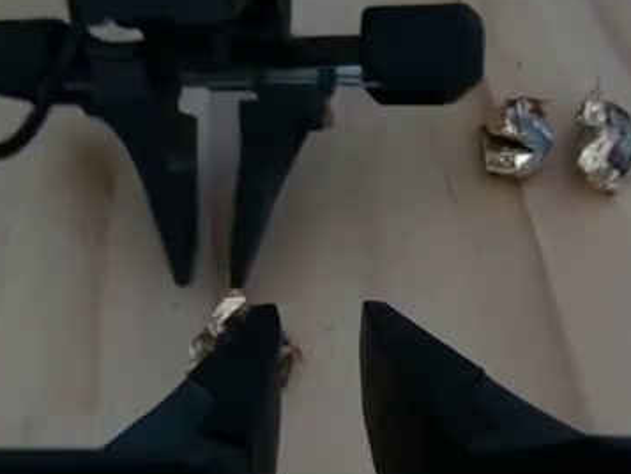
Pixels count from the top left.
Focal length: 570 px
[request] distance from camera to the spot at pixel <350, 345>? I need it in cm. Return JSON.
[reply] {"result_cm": 23.1}
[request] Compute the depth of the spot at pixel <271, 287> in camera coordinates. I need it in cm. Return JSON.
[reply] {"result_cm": 24.0}
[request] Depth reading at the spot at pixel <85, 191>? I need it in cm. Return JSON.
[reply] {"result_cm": 25.8}
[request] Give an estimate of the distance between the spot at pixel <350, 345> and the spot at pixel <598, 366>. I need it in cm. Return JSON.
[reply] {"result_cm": 9.4}
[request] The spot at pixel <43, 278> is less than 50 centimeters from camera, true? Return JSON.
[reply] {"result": true}
